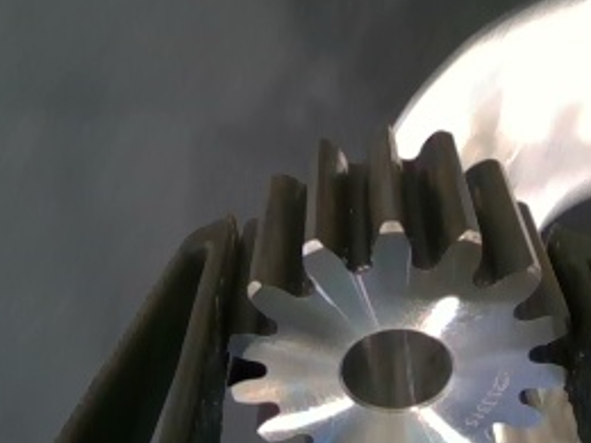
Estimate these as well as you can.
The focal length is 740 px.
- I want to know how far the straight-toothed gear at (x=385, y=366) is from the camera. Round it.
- 10 centimeters
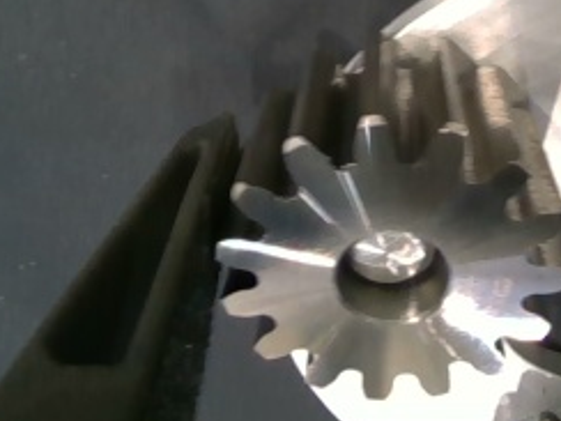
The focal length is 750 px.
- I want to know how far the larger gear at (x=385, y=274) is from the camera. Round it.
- 11 centimeters
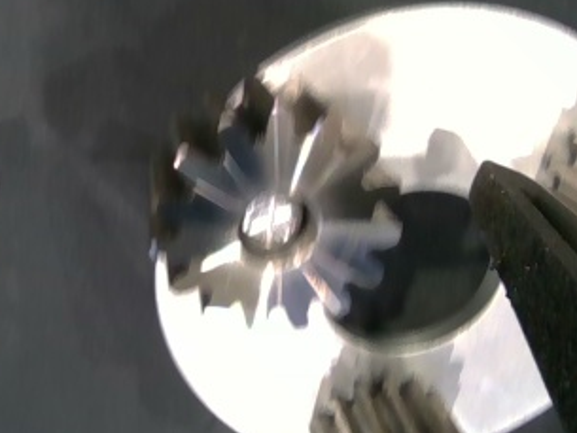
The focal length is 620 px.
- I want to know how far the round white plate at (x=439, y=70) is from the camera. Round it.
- 15 centimeters
